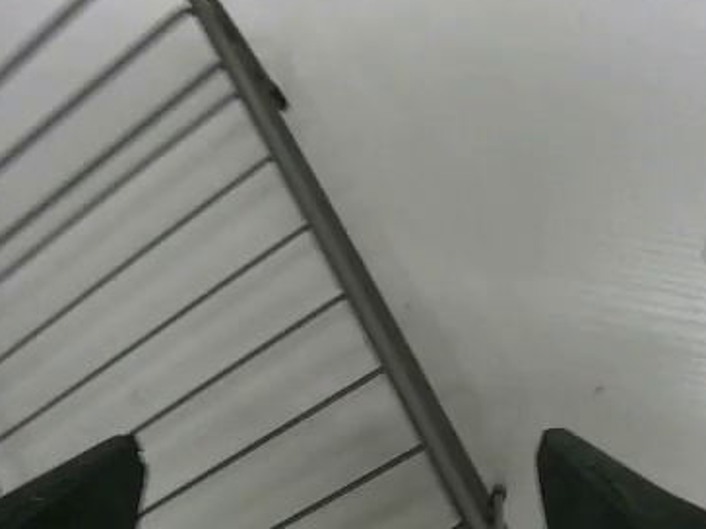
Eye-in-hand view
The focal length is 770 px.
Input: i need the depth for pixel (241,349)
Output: About 29.8cm.
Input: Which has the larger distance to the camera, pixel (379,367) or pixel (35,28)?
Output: I'd go with pixel (35,28).
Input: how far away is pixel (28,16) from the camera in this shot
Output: Depth: 35.8cm.
